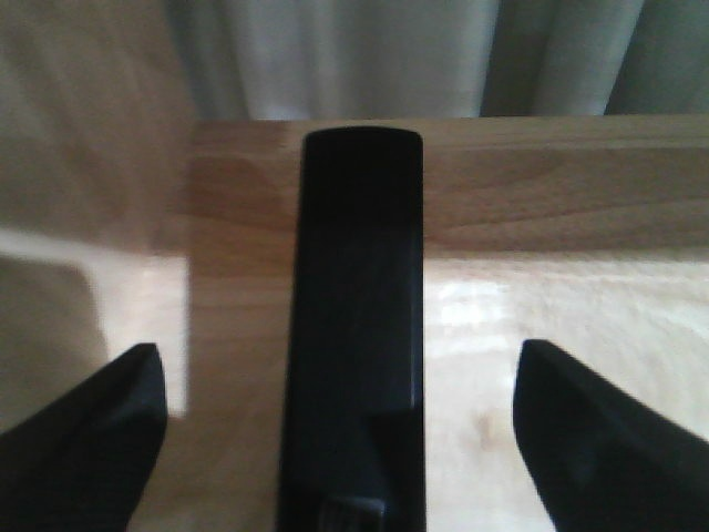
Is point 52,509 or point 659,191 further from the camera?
point 659,191

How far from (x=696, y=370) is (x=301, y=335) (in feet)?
0.48

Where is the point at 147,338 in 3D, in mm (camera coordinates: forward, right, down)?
(207, -73, 36)

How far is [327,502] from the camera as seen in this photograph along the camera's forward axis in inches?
4.63

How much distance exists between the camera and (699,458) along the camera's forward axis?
0.242ft

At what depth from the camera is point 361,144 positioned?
14.5 centimetres

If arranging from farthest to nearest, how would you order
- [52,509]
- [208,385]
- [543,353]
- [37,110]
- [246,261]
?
[246,261], [208,385], [37,110], [543,353], [52,509]

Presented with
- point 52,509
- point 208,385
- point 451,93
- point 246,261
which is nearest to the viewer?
point 52,509

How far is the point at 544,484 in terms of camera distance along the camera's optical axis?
106 mm

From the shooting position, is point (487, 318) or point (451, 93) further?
point (451, 93)

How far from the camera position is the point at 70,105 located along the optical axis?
7.00 inches

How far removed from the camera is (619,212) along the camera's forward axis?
9.16 inches

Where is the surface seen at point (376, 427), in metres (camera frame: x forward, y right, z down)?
(0.121, 0.008, 0.041)

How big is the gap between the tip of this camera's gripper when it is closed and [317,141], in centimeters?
6.3

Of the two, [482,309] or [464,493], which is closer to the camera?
[464,493]

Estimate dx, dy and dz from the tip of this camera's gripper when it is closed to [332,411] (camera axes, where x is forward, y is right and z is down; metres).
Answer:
(0.002, -0.002, 0.008)

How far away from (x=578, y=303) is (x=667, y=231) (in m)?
0.06

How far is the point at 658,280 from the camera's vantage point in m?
0.21

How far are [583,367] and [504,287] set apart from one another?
4.38 inches

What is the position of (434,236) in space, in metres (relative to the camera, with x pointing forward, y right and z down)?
(0.229, 0.040, -0.003)

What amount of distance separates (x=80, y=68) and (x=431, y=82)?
8.12 inches

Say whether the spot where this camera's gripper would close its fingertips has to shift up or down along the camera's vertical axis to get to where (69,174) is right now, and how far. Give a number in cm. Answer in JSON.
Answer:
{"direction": "up", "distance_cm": 5.2}

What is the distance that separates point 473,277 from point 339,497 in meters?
0.12

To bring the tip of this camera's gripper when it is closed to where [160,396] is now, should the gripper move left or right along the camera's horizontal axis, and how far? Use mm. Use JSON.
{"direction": "left", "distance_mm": 37}

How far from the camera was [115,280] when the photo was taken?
20.4cm

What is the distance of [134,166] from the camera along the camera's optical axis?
21.6 cm

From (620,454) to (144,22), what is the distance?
228mm
